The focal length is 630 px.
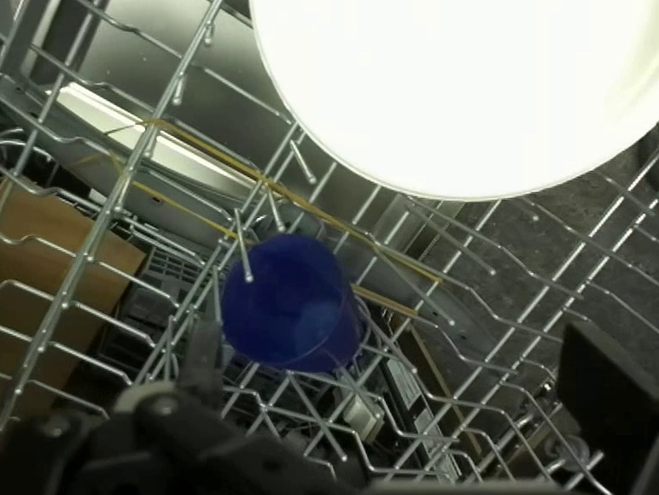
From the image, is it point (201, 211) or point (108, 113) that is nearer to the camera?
point (108, 113)

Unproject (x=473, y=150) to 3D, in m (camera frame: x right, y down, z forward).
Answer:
(0.062, -0.042, 0.283)

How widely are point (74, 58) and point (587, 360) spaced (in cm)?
31.0

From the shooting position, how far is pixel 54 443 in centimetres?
9.8

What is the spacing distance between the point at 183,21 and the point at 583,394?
0.297 m

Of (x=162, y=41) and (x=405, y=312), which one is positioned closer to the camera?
(x=162, y=41)

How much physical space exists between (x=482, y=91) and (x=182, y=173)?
19.4 cm

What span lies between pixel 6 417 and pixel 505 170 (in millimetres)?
336

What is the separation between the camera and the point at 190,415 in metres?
0.109

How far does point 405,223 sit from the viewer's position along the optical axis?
422 millimetres

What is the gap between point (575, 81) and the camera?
263mm

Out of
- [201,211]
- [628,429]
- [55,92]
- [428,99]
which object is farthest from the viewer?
[201,211]

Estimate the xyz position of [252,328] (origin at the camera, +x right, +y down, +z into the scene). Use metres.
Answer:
(-0.044, 0.046, 0.353)

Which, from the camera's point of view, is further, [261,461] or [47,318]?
[47,318]

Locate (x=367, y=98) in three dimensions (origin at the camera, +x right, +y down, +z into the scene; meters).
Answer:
(0.016, -0.066, 0.284)

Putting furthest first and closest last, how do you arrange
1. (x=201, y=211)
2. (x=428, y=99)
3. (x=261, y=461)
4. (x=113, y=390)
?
(x=113, y=390), (x=201, y=211), (x=428, y=99), (x=261, y=461)

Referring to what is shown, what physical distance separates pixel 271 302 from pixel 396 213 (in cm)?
11.1

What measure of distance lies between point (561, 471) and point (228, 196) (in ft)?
0.970

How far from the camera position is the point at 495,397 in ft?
1.621

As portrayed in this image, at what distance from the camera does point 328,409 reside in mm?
514

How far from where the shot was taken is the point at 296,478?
88mm

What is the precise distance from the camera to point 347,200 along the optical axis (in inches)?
16.18

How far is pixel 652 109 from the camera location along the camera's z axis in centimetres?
25.3
